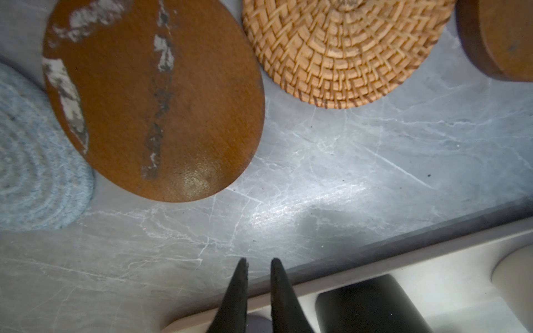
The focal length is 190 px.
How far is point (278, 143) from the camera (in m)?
0.121
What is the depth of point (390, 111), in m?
0.116
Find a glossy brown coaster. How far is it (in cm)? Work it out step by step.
Position in the image: (154, 85)
Edge pixels: (50, 101), (264, 101)
Size in pixels = 264 - 50 = 214 px
Physical size ≈ 10.8 cm
Distance from the camera = focal length × physical size / size in pixels = 190 × 10.8 / 214 = 9.6 cm
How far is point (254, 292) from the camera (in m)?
0.169
